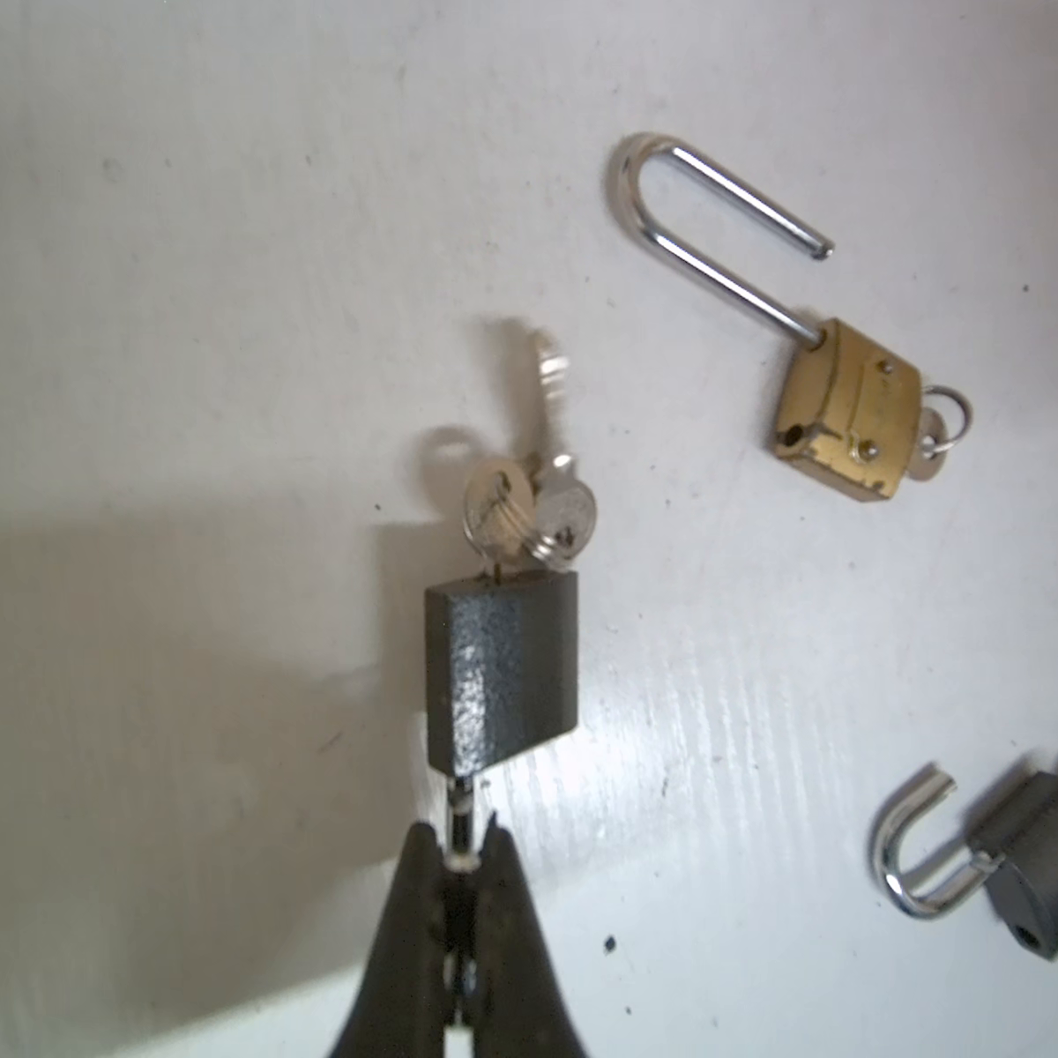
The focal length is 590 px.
Query: From the camera's point of view, which is nearer: the brass padlock located at 862,435 or the black padlock located at 497,622?
Result: The black padlock
Query: How wide is the black padlock located at 497,622, so I know how far to open the claw in millimetres? A rough figure will do.
Result: 27 mm
